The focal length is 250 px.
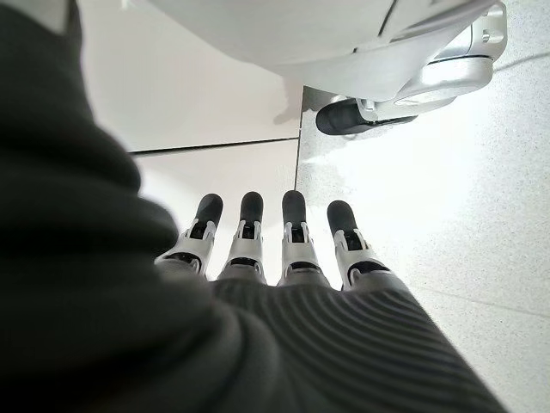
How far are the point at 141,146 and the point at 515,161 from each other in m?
0.565

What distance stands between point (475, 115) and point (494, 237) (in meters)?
0.217

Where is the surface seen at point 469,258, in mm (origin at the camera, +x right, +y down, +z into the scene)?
(412, 95, 477)

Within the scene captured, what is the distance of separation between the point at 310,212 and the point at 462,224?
0.935ft

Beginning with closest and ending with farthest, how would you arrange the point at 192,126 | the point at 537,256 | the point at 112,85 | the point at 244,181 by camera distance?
the point at 112,85
the point at 192,126
the point at 244,181
the point at 537,256

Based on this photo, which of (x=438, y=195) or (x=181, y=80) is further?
(x=438, y=195)

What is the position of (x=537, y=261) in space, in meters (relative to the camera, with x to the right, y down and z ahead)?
(0.492, 0.092, 0.423)

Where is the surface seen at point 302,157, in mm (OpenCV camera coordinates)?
(111, -115, 568)

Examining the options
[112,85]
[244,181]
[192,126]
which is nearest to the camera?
[112,85]

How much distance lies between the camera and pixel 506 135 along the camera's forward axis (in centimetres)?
40.9

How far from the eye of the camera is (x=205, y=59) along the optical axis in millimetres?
210

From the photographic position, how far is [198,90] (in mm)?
207

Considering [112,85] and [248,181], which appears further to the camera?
[248,181]

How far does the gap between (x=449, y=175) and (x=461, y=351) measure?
362 mm

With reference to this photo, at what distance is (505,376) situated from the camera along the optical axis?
47.9 cm

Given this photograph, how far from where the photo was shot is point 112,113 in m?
0.146

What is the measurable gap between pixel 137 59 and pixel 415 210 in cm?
53.4

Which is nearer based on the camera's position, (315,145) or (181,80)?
(181,80)

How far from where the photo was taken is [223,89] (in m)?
0.237

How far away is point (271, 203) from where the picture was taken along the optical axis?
1.328ft

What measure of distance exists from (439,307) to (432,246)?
0.133m

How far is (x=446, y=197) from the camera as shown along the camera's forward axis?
0.474 meters

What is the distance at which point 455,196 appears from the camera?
46.6cm
